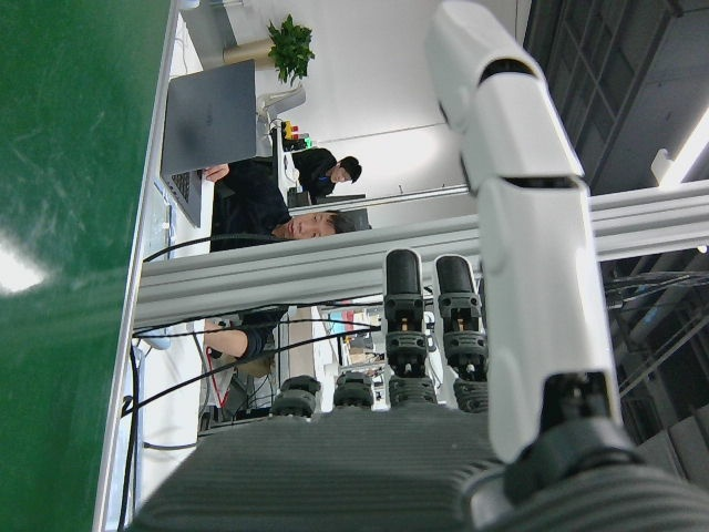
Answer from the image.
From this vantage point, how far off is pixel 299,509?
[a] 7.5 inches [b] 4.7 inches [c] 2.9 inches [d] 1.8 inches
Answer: [c] 2.9 inches
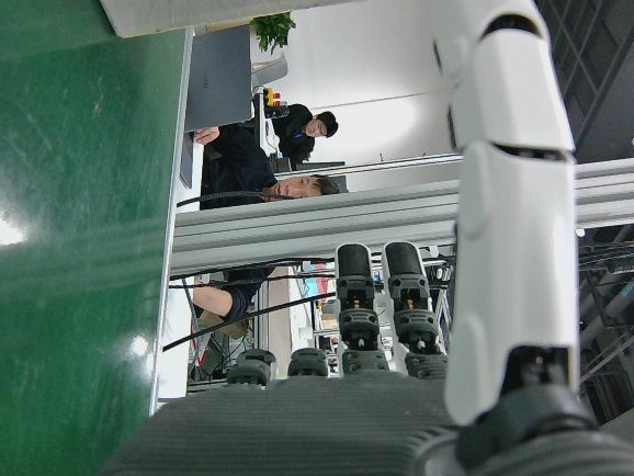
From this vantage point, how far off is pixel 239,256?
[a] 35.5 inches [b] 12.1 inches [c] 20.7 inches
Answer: [c] 20.7 inches
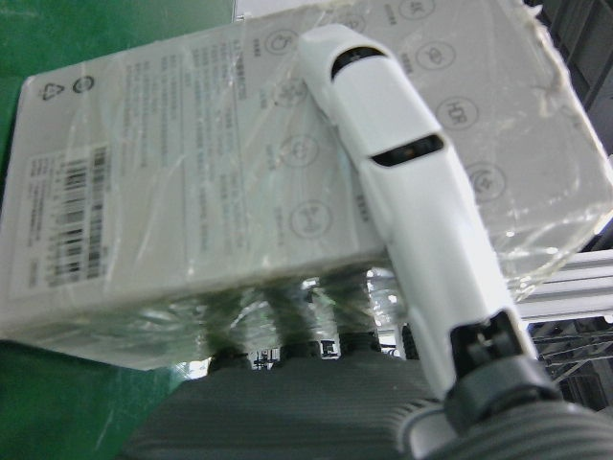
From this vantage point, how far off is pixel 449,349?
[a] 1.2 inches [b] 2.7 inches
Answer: [b] 2.7 inches
